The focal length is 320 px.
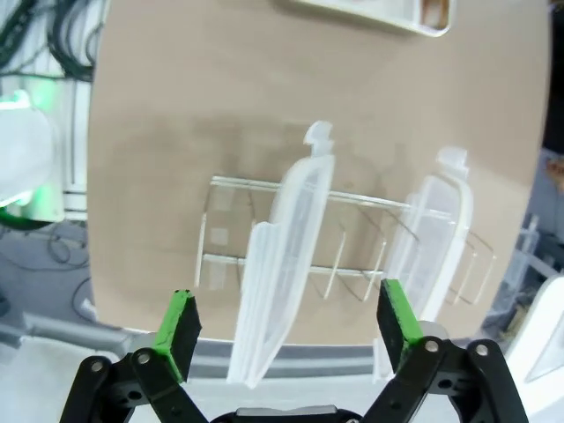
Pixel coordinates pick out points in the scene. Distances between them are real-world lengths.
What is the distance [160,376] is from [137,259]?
0.938 ft

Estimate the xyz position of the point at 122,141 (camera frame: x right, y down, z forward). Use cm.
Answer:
(-16.3, -7.9, 29.5)

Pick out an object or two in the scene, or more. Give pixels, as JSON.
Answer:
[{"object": "wire rack", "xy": [220, 259]}]

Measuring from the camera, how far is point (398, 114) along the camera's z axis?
326mm

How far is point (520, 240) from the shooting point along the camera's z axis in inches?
57.71

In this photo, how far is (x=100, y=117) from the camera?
0.928 ft

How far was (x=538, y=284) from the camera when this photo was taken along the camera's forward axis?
4.721 ft

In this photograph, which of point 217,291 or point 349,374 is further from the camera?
point 349,374

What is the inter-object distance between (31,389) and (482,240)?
174.7 cm

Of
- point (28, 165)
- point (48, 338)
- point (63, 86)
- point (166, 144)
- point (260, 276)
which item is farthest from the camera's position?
point (48, 338)

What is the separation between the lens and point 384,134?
33.1cm

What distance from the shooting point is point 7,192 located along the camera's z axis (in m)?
0.322

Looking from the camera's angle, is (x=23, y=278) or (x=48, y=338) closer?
(x=23, y=278)

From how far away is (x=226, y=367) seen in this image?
4.609 feet

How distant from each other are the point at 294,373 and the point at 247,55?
152.8cm

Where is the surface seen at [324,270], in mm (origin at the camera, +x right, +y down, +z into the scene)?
(50, 62, 371)

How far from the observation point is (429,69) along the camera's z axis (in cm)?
31.4

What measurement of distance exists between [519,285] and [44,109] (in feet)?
7.043
